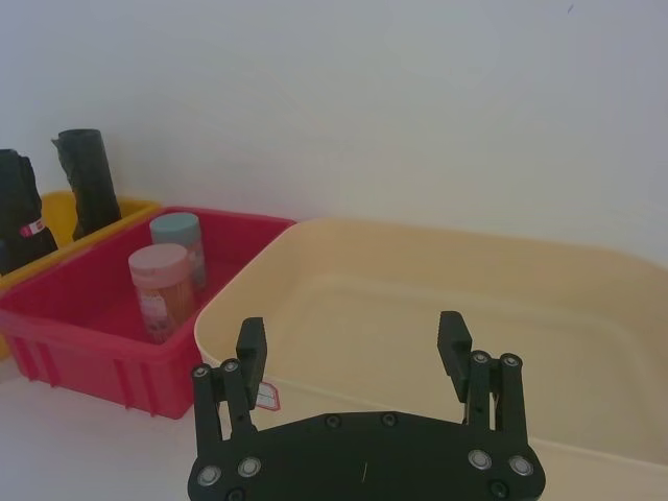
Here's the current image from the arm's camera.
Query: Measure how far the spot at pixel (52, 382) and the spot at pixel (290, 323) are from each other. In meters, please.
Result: Approx. 0.203 meters
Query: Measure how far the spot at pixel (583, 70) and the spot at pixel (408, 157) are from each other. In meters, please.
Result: Approx. 0.157 meters
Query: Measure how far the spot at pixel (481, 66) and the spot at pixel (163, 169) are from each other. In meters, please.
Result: Approx. 0.376 meters
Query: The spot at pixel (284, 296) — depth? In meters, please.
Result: Approx. 0.423 meters
